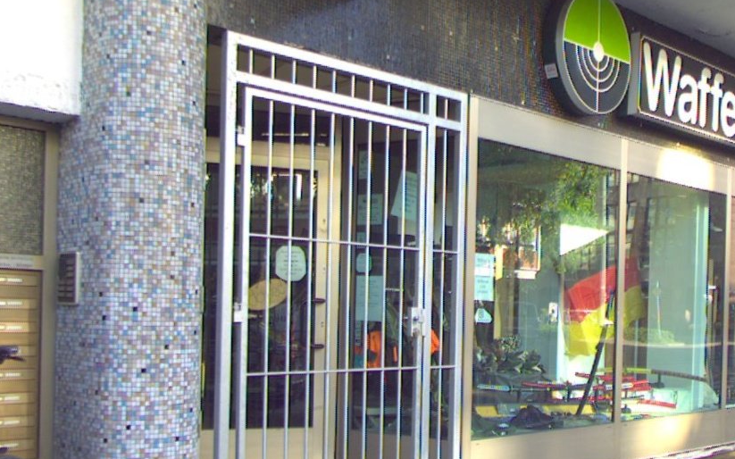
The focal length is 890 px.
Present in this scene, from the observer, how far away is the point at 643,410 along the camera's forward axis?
722cm

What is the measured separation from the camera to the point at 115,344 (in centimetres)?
403

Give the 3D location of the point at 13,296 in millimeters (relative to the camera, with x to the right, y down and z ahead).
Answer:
(-1696, 316, 4321)

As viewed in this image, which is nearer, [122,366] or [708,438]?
[122,366]

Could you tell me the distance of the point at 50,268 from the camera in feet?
14.6

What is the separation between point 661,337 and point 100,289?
19.2 ft

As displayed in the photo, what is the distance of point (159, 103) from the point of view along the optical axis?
418cm

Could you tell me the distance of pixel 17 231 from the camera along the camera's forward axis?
14.2ft

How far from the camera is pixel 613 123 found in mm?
6825

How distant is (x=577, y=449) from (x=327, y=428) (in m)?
1.85

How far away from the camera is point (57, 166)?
450 centimetres

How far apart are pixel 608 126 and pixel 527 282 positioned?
186cm

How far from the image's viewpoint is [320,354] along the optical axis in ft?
19.5

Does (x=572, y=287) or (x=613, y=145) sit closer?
(x=613, y=145)

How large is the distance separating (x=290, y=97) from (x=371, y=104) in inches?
20.1

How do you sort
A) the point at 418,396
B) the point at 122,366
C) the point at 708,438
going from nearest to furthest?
1. the point at 122,366
2. the point at 418,396
3. the point at 708,438

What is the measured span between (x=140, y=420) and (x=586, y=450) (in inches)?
144

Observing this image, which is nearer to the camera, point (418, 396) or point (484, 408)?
point (418, 396)

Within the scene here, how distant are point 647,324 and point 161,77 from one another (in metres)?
6.04

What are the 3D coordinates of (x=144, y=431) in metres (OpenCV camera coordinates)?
(-1.02, 0.89, 4.03)

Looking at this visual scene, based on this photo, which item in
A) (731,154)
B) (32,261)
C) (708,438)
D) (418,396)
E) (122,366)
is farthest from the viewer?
(731,154)

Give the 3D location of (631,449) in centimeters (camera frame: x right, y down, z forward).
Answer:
(209, 167, 680)

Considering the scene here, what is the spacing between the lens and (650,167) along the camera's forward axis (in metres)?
7.08
